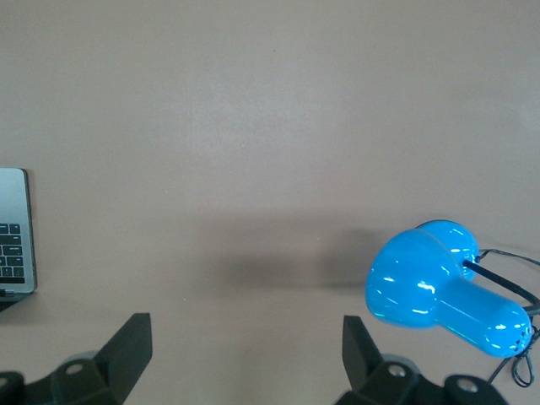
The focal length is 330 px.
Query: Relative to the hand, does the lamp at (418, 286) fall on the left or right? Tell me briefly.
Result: My answer: right.
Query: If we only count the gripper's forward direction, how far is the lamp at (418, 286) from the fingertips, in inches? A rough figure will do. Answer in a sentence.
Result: The lamp at (418, 286) is 6 in ahead.
